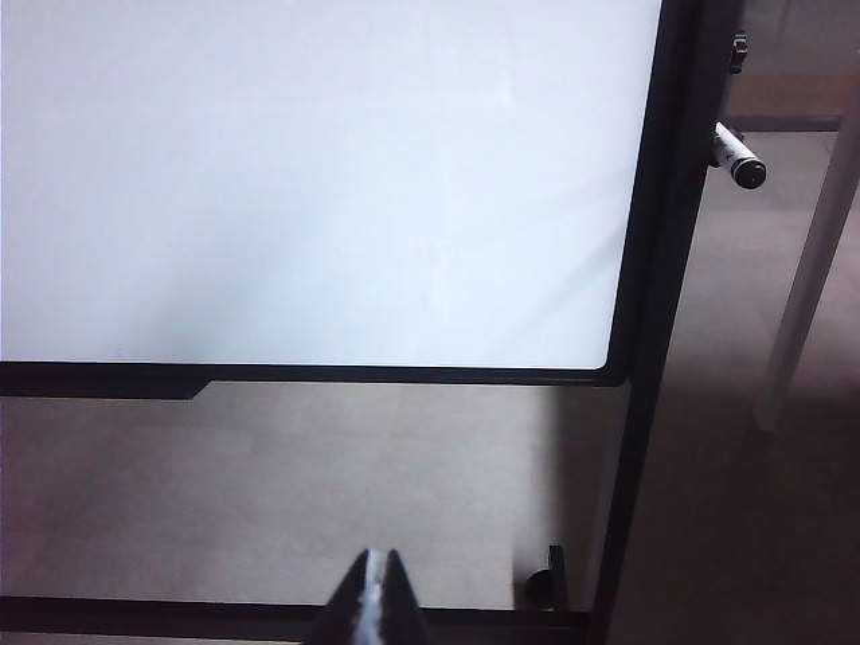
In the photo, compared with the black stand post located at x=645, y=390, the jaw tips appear lower.
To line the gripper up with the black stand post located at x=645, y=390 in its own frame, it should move 15.6cm to the right and 19.7cm down.
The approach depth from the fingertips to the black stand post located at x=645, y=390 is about 29.8cm.
